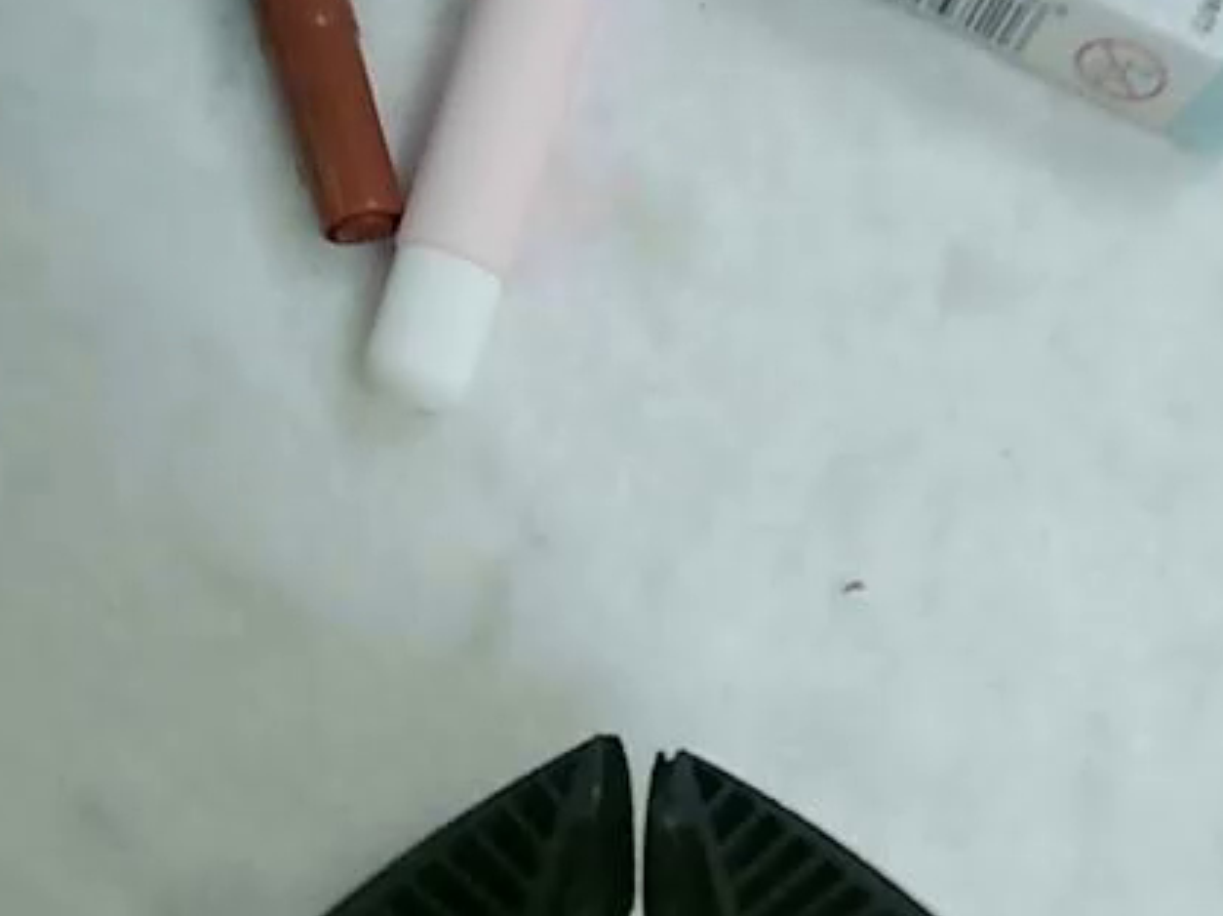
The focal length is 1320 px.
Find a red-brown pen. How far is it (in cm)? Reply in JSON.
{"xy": [320, 80], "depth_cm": 16.2}
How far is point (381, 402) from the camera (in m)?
0.170
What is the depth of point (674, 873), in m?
0.125
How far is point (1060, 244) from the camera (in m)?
0.192
